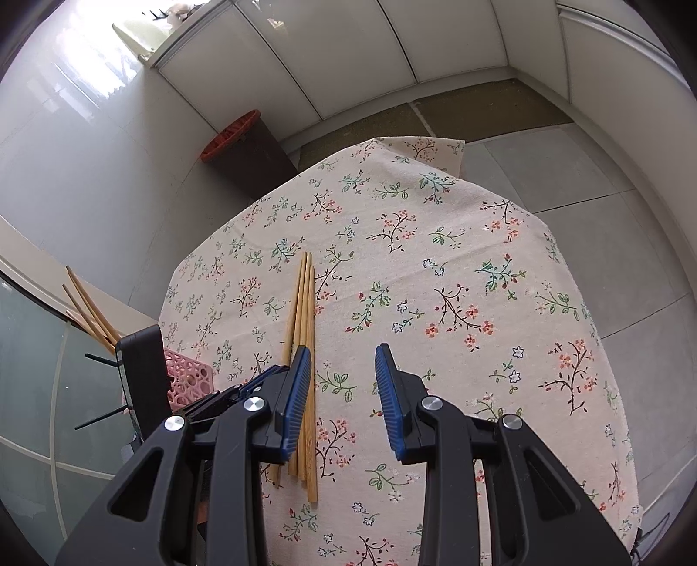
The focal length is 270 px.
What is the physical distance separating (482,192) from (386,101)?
0.869 metres

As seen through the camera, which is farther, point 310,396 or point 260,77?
point 260,77

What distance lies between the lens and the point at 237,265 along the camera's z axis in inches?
14.61

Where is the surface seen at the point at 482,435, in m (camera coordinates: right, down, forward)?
(0.044, 0.046, 0.068)

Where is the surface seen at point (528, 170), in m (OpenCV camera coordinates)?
(0.459, -0.297, 0.503)

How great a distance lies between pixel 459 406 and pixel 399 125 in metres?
0.922

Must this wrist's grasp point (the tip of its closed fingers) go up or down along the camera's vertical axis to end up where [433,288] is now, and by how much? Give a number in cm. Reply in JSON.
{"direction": "up", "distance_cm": 3.7}

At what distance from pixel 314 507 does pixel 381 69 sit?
3.702ft

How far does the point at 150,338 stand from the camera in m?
0.126

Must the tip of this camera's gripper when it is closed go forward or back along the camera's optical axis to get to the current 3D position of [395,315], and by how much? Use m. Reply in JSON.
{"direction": "forward", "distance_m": 0.098}

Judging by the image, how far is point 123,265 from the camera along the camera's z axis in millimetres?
501

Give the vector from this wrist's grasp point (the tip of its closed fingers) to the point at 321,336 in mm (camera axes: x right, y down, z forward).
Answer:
(-22, 9, 124)

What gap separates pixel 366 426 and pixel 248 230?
324mm

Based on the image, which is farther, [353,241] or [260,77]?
[260,77]

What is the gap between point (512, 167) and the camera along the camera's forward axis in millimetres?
530

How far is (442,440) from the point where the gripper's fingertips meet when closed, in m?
0.072

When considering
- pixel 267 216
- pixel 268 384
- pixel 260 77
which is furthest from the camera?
pixel 260 77

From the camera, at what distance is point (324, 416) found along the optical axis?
0.214 m

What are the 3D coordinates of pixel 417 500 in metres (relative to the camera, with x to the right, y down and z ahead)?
(0.054, 0.154, 0.146)

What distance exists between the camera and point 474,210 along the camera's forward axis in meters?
0.238

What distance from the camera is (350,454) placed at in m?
0.187

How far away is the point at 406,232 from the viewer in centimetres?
26.4

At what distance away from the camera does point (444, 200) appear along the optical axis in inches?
10.12

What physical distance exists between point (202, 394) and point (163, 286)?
486 millimetres

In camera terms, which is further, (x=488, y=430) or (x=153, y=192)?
(x=153, y=192)

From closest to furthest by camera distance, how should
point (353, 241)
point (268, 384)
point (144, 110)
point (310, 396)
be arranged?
point (268, 384) < point (310, 396) < point (353, 241) < point (144, 110)

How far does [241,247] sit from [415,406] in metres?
0.364
